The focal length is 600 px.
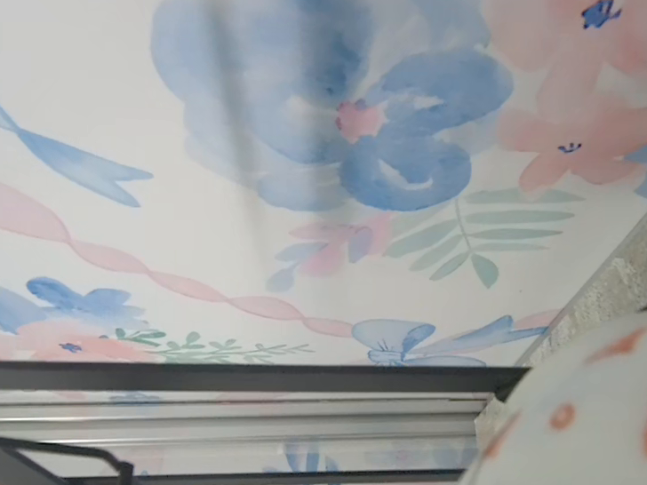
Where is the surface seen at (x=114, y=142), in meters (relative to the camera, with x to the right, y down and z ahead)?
(-0.087, -0.039, 0.276)

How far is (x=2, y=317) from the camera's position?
0.433m

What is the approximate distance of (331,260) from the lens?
1.152 ft

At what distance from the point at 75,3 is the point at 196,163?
0.082 m

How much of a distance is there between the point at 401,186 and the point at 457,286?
0.357ft

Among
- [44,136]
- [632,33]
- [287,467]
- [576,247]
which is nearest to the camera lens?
[632,33]

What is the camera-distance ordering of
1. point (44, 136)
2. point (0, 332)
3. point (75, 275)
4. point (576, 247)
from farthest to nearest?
point (0, 332) > point (75, 275) > point (576, 247) > point (44, 136)

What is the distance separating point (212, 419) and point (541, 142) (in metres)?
0.424

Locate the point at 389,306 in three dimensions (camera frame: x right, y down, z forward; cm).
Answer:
(4.6, 4.1, 40.0)

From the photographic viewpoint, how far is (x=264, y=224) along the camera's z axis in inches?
12.74

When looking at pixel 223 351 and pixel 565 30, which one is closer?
pixel 565 30

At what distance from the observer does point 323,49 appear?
22.2 cm

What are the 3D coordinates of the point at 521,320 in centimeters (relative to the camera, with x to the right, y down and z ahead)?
(14.0, 5.2, 40.4)

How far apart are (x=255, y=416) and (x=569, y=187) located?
39.1cm

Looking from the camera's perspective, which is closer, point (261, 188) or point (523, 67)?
point (523, 67)

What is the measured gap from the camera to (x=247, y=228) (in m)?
0.327

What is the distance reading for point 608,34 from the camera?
0.202m

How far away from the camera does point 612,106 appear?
23.0 cm

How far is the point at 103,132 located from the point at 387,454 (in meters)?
0.421

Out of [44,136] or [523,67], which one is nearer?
[523,67]

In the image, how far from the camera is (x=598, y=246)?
31.8 cm

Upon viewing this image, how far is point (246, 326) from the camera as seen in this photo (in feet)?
1.427

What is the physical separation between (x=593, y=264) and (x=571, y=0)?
0.183 meters
